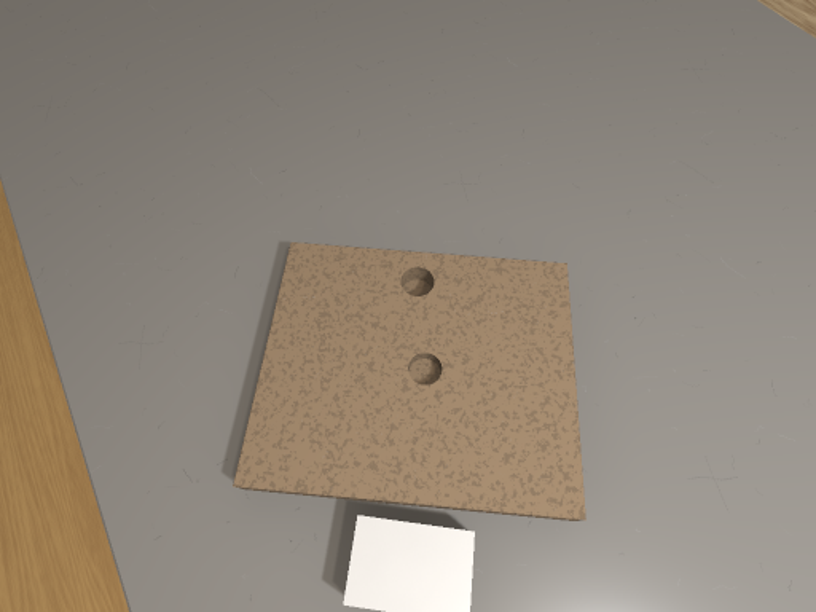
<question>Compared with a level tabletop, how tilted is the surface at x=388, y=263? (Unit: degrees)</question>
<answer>0</answer>
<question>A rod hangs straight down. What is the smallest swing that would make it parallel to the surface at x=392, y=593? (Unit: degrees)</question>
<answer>90</answer>
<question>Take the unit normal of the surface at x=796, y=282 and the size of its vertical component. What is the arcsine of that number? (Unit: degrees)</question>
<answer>90</answer>
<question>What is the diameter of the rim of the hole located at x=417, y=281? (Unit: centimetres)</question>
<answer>2.1</answer>
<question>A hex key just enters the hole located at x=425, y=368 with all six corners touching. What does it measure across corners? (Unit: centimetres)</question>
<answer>1.9</answer>
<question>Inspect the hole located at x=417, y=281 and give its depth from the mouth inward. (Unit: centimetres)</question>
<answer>1.6</answer>
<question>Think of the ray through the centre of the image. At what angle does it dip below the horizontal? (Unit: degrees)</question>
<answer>64</answer>
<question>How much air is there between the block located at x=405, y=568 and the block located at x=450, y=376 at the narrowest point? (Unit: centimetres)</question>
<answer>0.8</answer>
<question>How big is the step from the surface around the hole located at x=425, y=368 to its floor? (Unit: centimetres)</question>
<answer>1.0</answer>
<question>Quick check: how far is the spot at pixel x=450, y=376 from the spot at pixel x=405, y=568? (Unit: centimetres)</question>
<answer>9.7</answer>
